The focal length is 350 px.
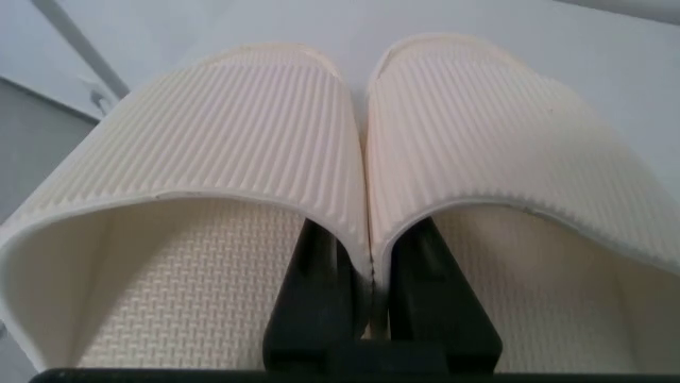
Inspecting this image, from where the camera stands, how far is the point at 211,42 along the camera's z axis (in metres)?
0.278

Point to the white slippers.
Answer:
[213,138]
